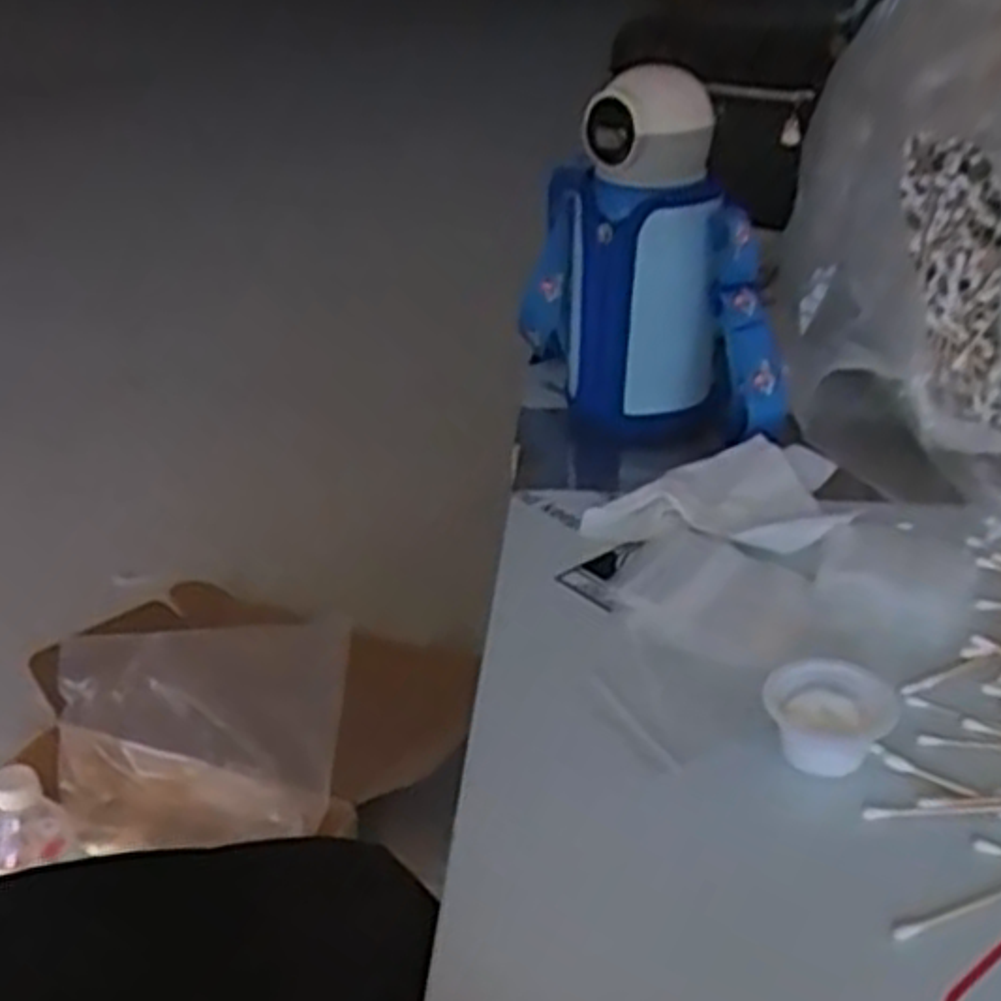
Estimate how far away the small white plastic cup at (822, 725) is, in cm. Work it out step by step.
Endpoints: (762, 703), (899, 703)
Physical size ≈ 5.9 cm
Apparent size = 899 - 762 = 137 px
Focal length ≈ 1160 px
Depth = focal length × physical size / apparent size = 1160 × 5.9 / 137 = 50.0 cm
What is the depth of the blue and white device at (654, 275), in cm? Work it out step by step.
Endpoints: (658, 62), (731, 441)
Physical size ≈ 24.3 cm
Apparent size = √((731 - 658)² + (441 - 62)²) = 386 px
Depth = focal length × physical size / apparent size = 1160 × 24.3 / 386 = 73.0 cm
